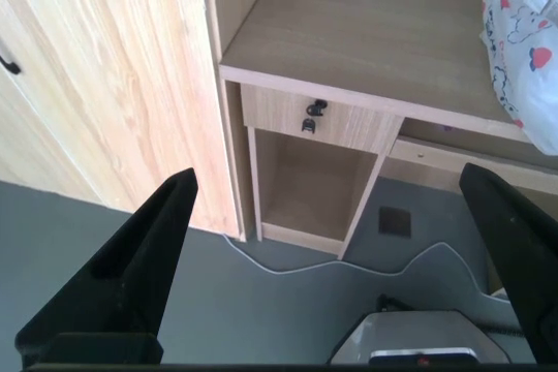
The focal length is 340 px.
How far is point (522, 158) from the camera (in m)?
0.630
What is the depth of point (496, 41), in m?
0.529
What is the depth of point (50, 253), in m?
1.083
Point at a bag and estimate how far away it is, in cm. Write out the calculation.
Location: (556, 82)
Edge pixels: (553, 25), (553, 154)
Size in the image = 154 - 25 = 129 px
Actual size: about 17.4 cm
Distance = focal length * actual size / size in the image = 340 * 17.4 / 129 = 45.9 cm
